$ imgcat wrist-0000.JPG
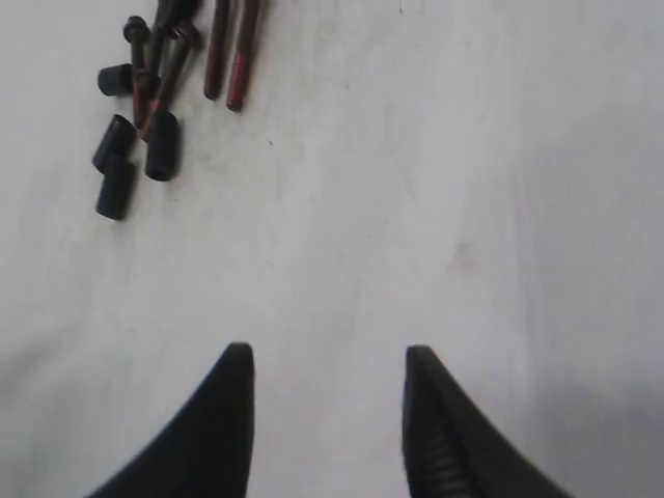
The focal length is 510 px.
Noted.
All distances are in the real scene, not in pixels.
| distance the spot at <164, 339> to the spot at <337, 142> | 139 mm |
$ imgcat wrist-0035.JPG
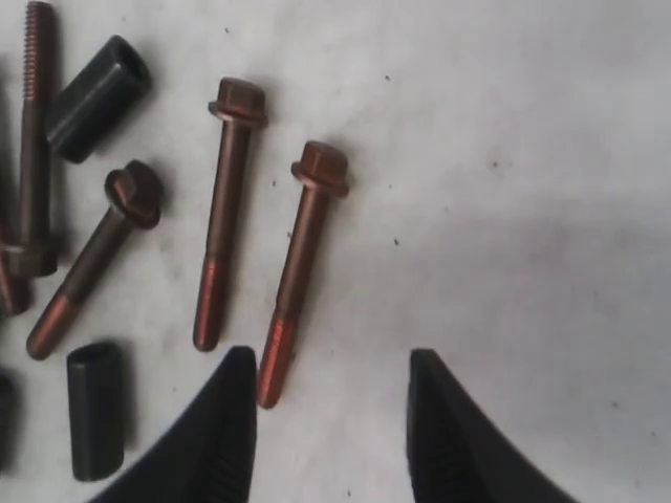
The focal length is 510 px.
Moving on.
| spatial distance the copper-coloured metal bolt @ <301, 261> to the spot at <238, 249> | 25 mm |
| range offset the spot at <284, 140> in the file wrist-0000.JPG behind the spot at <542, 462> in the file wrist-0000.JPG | 95 mm |
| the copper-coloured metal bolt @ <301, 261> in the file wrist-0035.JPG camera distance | 158 mm |
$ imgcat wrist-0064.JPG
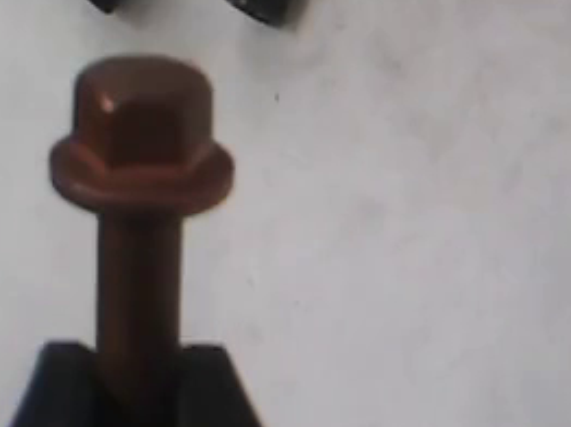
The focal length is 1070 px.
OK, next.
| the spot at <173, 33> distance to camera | 292 mm |
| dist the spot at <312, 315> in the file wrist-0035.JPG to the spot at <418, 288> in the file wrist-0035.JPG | 36 mm |
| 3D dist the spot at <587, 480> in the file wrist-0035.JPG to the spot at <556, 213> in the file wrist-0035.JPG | 90 mm |
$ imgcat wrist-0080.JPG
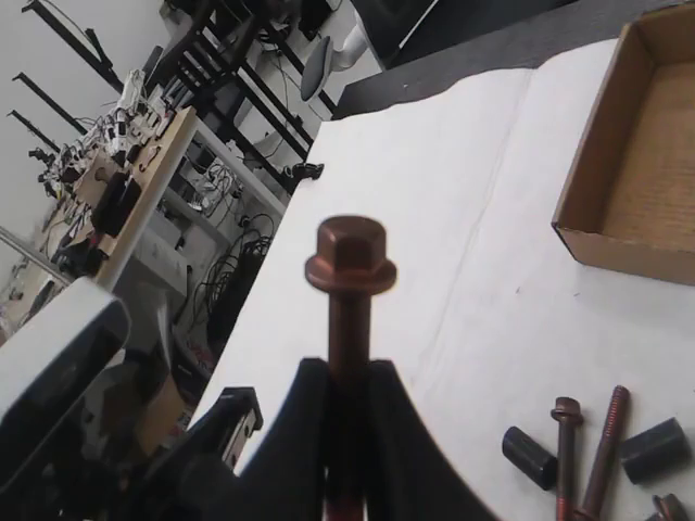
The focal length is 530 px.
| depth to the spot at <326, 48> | 1080 mm |
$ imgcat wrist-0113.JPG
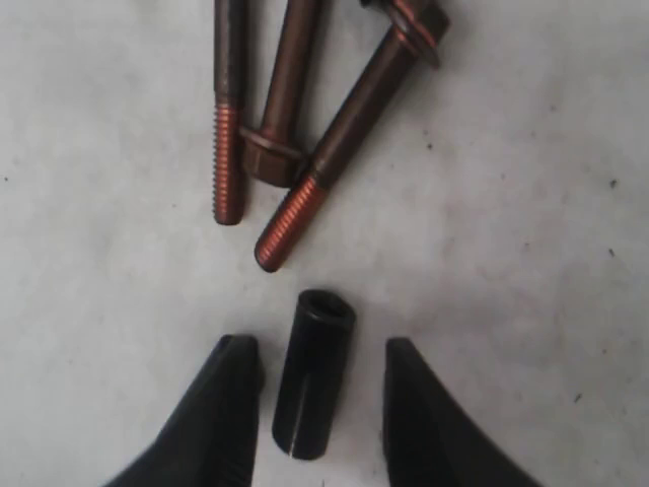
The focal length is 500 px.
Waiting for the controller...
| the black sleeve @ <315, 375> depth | 133 mm |
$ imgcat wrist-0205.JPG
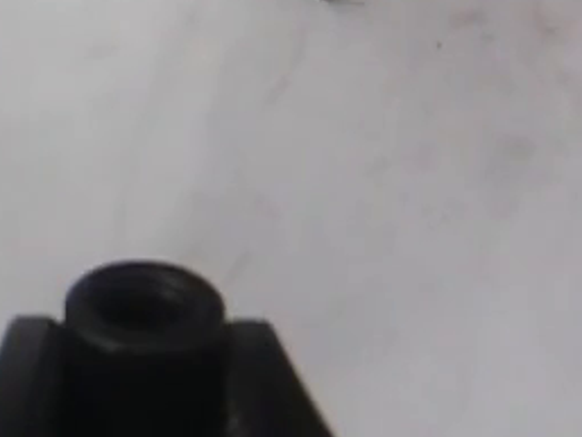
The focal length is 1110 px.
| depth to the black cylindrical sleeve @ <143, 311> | 114 mm |
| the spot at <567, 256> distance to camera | 309 mm |
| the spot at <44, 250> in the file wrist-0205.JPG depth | 391 mm |
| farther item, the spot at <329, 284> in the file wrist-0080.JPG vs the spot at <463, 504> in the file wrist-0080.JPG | The spot at <329, 284> in the file wrist-0080.JPG |
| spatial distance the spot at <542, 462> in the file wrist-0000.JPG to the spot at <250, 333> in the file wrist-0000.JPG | 130 mm |
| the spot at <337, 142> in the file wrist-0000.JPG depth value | 235 mm |
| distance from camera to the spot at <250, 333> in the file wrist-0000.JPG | 236 mm |
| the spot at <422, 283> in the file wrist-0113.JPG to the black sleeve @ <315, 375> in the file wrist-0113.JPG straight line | 38 mm |
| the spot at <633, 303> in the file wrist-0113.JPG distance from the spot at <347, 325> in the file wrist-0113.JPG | 74 mm |
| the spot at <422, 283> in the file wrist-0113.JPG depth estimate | 139 mm |
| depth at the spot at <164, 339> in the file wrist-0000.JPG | 272 mm |
